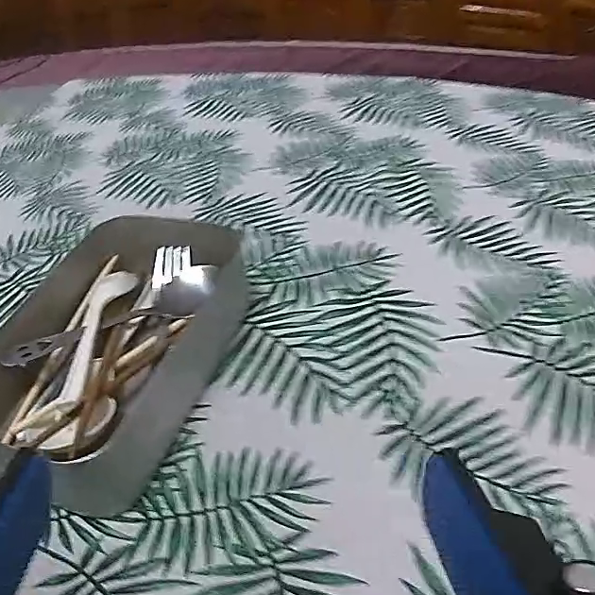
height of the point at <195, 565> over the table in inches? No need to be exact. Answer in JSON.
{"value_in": 0}
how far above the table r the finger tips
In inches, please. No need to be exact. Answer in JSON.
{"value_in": 6}
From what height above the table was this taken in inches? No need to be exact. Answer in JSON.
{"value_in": 10}
